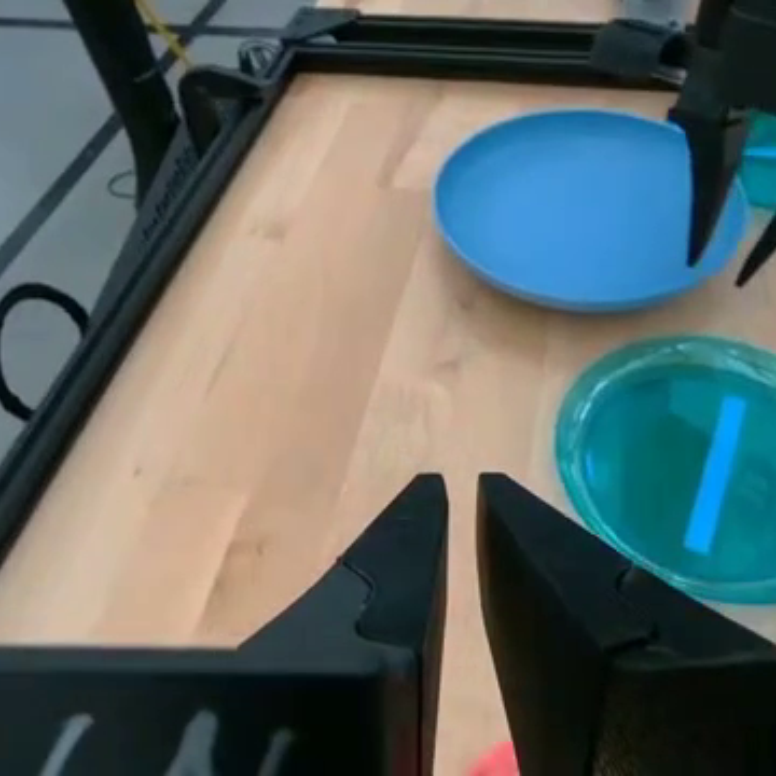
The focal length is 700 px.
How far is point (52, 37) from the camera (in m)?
2.640
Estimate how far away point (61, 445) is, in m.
0.390
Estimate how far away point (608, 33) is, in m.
0.317
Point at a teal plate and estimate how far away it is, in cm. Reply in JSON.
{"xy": [716, 466], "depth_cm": 35.8}
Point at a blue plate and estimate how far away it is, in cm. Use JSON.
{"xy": [587, 205], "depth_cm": 48.3}
